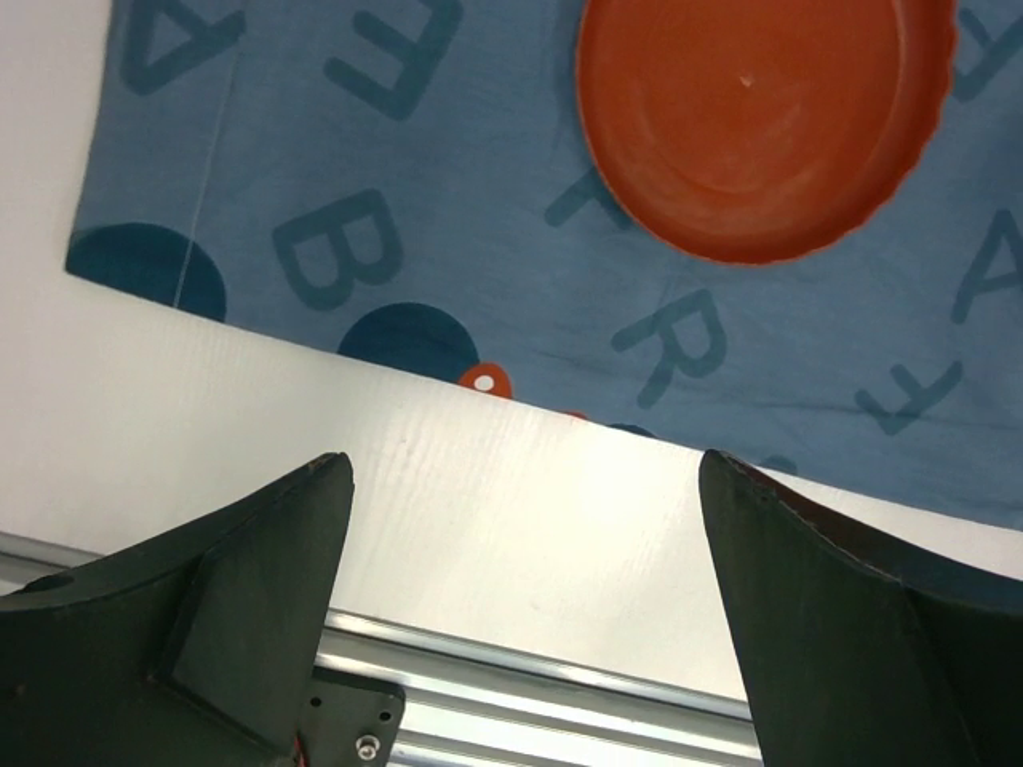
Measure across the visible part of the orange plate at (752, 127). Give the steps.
Physical size ≈ 17.1 cm
Opposite edges: (585, 132), (932, 132)
Apparent size = 932 − 585 = 347 px
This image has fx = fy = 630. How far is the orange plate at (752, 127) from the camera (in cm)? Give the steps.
Distance from the camera = focal length × physical size ÷ apparent size = 630 × 17.1 ÷ 347 = 31.0 cm
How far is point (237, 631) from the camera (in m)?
0.091
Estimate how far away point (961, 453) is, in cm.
35.9
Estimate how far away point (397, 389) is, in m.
0.318
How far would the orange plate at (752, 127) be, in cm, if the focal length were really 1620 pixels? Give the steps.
Distance from the camera = focal length × physical size ÷ apparent size = 1620 × 17.1 ÷ 347 = 79.8 cm
